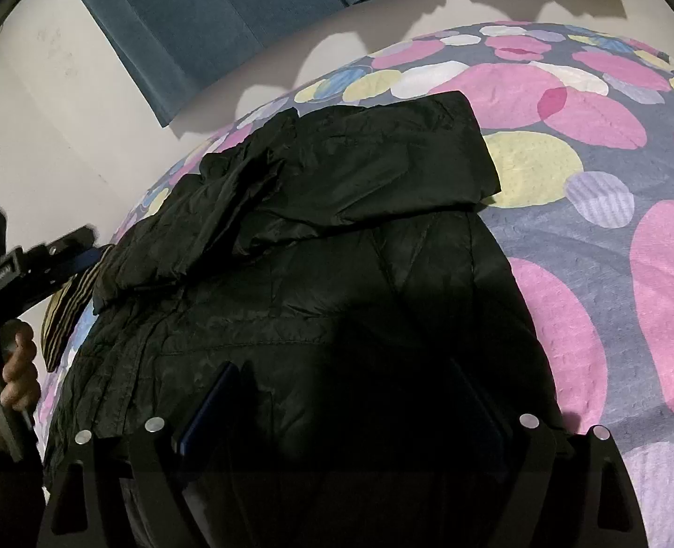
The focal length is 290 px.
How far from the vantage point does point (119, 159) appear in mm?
859

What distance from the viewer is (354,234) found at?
15.7cm

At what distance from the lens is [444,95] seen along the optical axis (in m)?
0.20

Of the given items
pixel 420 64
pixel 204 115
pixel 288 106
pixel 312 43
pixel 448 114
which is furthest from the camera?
pixel 204 115

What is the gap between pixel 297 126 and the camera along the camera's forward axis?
319mm

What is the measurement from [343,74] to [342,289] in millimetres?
511

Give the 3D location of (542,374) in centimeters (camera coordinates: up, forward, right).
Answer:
(-3.6, 8.0, 7.5)

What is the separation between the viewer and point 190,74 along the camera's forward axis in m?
0.55

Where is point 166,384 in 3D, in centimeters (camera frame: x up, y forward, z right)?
(-6.6, 14.3, -10.4)

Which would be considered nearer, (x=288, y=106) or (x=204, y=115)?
(x=288, y=106)

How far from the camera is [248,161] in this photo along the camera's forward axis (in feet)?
0.73

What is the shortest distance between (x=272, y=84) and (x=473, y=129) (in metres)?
0.73

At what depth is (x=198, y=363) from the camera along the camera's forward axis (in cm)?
14.4

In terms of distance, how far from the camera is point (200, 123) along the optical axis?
2.531 feet

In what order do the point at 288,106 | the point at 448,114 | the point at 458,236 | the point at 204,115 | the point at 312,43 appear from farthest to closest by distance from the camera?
the point at 204,115
the point at 312,43
the point at 288,106
the point at 448,114
the point at 458,236

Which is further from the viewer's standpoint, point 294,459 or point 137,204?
point 137,204

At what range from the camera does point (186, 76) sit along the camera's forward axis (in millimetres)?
546

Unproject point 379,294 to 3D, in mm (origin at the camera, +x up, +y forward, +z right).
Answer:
(-9, 127, 19)

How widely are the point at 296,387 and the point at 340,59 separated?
2.592ft

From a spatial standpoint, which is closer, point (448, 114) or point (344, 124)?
point (448, 114)

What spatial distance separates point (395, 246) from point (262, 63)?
78.5 centimetres

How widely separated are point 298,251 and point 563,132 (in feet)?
0.73

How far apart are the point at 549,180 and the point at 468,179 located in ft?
0.21
